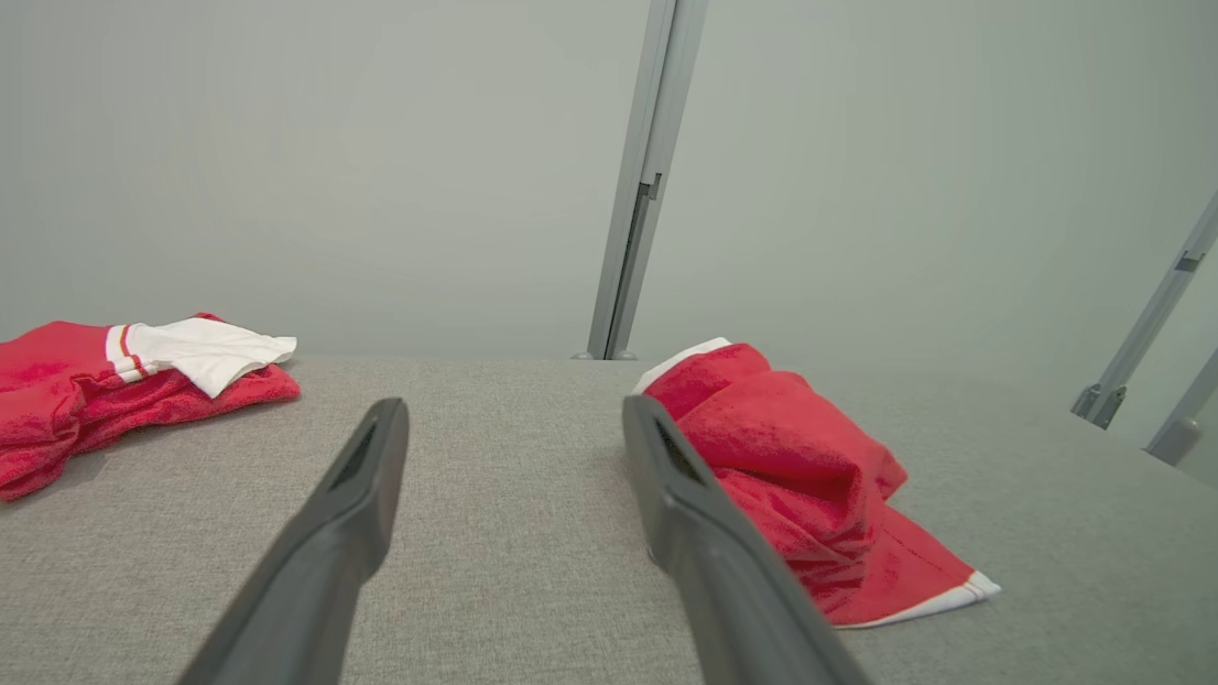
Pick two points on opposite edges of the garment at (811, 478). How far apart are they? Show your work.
Physical span ≈ 17.0 cm
Edges: (698, 345), (925, 614)
Apparent span = √((925 - 698)² + (614 - 345)²) = 352 px
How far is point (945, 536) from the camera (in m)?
0.31
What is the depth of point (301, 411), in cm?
36.4
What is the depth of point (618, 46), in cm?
62.7
